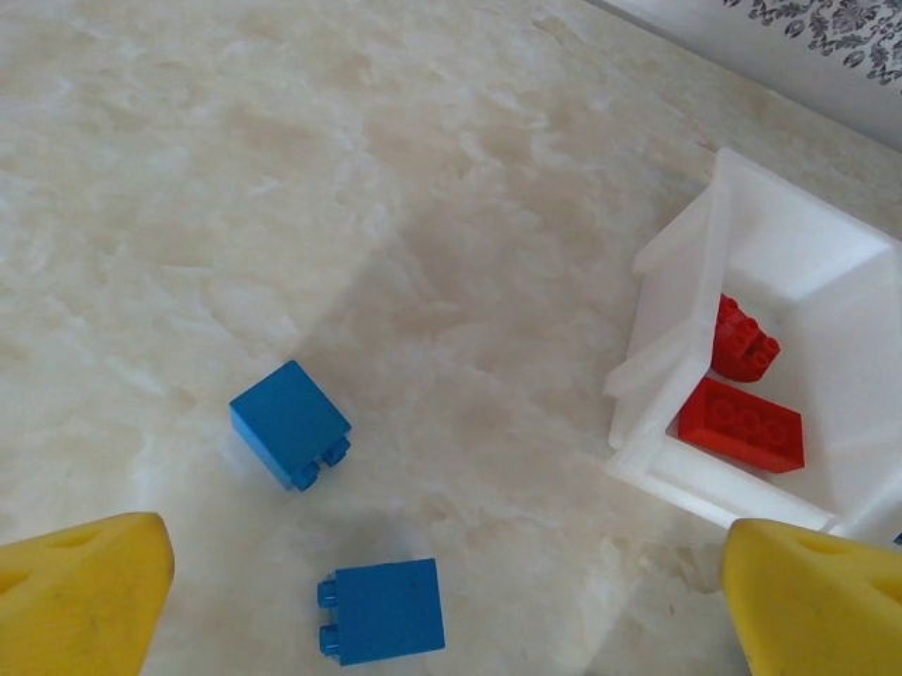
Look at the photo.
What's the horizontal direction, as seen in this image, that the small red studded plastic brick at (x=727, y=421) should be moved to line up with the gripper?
left
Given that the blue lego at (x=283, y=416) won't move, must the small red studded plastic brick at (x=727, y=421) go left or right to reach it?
left
